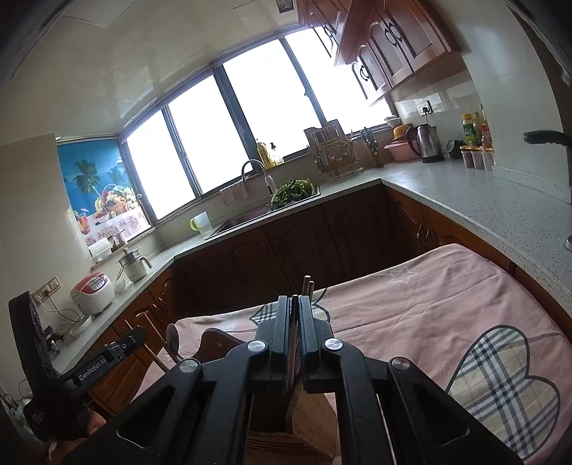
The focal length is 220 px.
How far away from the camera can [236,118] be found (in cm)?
168.4

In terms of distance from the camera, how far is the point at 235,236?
129.0cm

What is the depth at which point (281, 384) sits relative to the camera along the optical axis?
0.203 ft

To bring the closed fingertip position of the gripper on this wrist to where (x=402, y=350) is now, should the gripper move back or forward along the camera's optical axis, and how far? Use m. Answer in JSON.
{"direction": "forward", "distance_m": 0.132}

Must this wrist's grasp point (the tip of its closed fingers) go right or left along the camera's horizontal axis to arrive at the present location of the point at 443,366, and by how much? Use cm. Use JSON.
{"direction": "right", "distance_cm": 19.8}

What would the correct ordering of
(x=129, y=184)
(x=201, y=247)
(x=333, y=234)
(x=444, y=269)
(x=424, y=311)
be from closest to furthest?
(x=424, y=311)
(x=444, y=269)
(x=333, y=234)
(x=201, y=247)
(x=129, y=184)

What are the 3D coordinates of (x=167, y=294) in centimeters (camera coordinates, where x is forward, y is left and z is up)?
(123.4, 79.4, -31.2)

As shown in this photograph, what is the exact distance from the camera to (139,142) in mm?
1801

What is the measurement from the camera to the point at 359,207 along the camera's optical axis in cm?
114.9

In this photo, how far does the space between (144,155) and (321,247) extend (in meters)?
2.104

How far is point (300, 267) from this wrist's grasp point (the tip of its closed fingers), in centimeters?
121.8

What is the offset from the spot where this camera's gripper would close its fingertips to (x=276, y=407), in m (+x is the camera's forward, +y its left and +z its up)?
(0.024, 0.013, -0.104)

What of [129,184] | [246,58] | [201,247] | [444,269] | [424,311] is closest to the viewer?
[424,311]

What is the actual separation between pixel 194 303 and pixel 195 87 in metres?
1.967

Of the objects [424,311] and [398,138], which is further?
[398,138]

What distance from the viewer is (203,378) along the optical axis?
0.193ft

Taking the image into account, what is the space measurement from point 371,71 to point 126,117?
91.20 inches

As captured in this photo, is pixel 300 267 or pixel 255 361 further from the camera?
pixel 300 267

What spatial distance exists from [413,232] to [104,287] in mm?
1625

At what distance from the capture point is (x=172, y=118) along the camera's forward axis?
1713 millimetres

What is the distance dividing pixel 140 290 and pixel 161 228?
1.148 metres

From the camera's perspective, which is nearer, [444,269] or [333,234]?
[444,269]

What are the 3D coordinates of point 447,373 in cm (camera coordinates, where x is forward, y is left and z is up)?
(19.1, -19.9, -16.3)

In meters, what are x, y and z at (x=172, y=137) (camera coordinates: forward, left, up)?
(1.770, 1.170, 1.072)

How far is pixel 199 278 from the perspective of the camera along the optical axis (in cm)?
143.8

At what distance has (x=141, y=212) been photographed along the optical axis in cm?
197.4

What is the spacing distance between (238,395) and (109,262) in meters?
1.921
